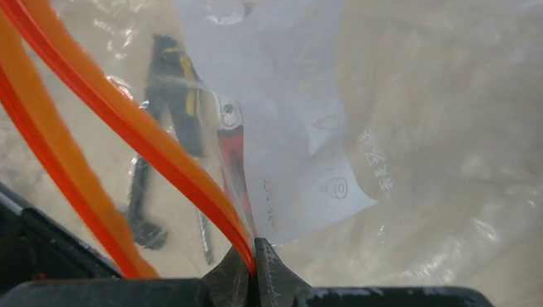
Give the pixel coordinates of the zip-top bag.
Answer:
[439, 120]

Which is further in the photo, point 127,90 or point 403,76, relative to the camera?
point 127,90

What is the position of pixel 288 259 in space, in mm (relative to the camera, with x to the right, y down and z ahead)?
(14, 92, 312)

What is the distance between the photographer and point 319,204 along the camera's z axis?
298mm

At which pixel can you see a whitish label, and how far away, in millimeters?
(290, 120), 301 millimeters

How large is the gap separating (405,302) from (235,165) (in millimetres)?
282

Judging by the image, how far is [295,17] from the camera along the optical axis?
0.983ft

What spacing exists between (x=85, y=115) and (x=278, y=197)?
0.235 m

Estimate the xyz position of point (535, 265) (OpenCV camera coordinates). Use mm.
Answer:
(183, 78, 252)

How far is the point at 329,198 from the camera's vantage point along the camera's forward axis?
0.969 ft

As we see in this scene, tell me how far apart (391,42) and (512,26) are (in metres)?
0.079

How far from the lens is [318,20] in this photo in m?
0.294

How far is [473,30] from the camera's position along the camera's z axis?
0.258 m

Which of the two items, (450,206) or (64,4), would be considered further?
(64,4)

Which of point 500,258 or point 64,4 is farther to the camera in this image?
point 64,4

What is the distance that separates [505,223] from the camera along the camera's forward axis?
25.7 centimetres

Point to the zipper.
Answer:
(92,103)

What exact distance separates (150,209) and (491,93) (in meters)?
0.310

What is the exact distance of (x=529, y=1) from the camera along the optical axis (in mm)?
247

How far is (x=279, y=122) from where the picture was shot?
303 millimetres
